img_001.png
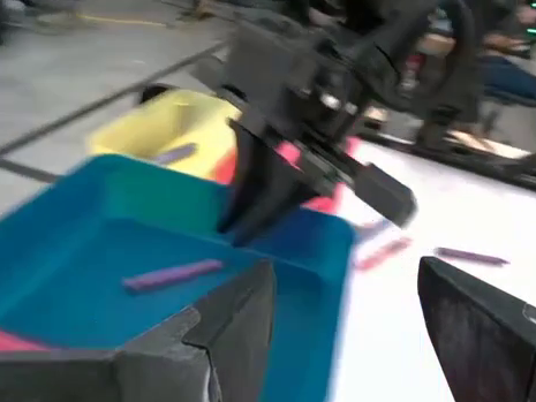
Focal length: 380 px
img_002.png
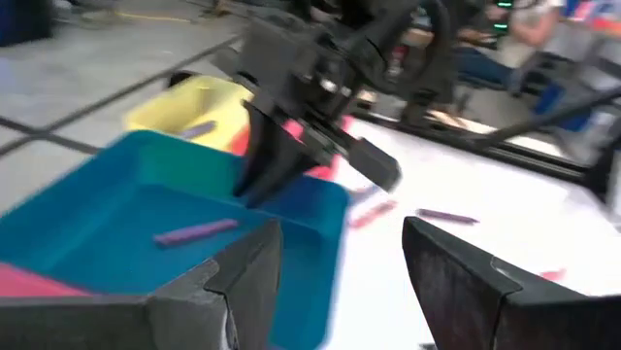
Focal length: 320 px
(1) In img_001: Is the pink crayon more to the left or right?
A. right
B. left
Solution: B. left
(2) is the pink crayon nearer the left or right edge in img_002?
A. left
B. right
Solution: A. left
